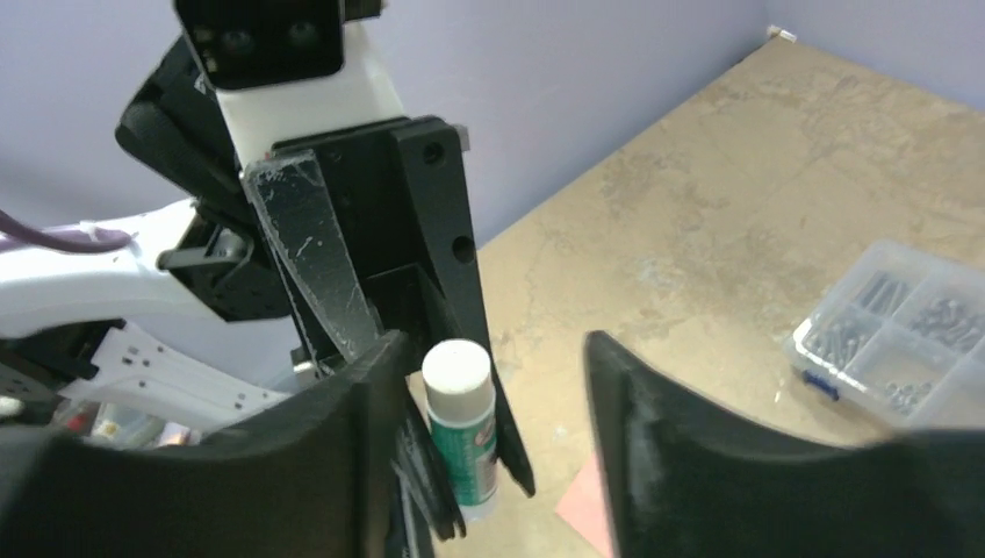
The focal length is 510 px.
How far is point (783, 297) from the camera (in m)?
0.488
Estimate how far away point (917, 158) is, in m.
0.491
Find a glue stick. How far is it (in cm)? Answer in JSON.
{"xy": [457, 369], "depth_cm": 13.7}
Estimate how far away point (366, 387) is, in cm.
12.9
